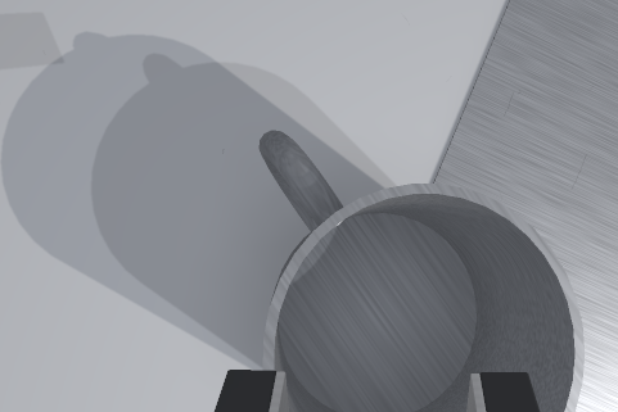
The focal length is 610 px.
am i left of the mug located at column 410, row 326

yes

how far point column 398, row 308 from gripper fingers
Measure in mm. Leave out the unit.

168

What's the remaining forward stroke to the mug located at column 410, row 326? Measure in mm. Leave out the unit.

127

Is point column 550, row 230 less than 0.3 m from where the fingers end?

yes

